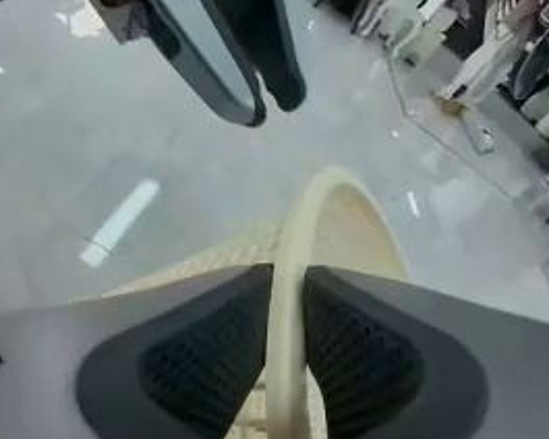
Would you say the spot at (46, 71) lies more than 100 cm from where the camera is? Write 1 for yes and 0 for no. -> 0
For this image, is the camera closer to the spot at (330, 104) or not, when compared with the spot at (431, 23)? Write 1 for yes and 0 for no. -> 1
Please report the distance between the lens and the spot at (537, 133). In cm, please. Use a full sentence. -> Measured from the camera, the spot at (537, 133) is 359.6 cm away.
Estimate the camera's range to the spot at (398, 83). In cm, please. Use a full sentence. -> The spot at (398, 83) is at a depth of 173.7 cm.
Now find how far the spot at (431, 23) is from the spot at (7, 152). In cm, please. Reply in plain English. -> Straight-line distance, the spot at (7, 152) to the spot at (431, 23): 310.1 cm.
Checking: how far is the spot at (7, 152) from my camera right now in cm? Use a full sentence. -> The estimated depth of the spot at (7, 152) from the camera is 37.9 cm.
How far into the scene is the spot at (85, 174), counting from the camera in cm? Use a full sentence. -> From where the picture was taken, the spot at (85, 174) is about 44.2 cm away.
How long would a straight line from the spot at (330, 104) to the spot at (398, 83) be in cm? Use a full sentence. -> A string stretched from the spot at (330, 104) to the spot at (398, 83) would measure 102.7 cm.
